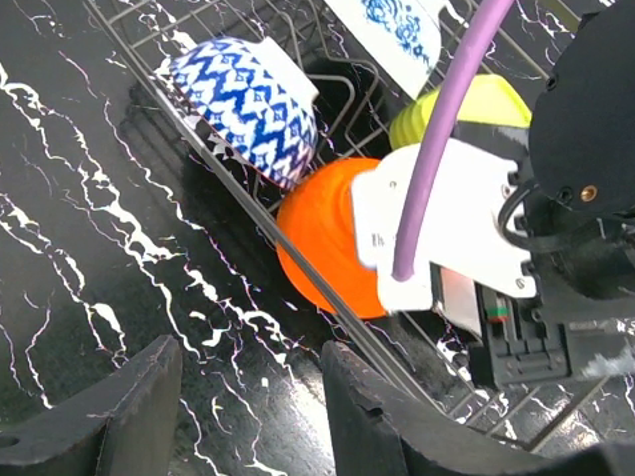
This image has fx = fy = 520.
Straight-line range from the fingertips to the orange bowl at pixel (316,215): 189 millimetres.
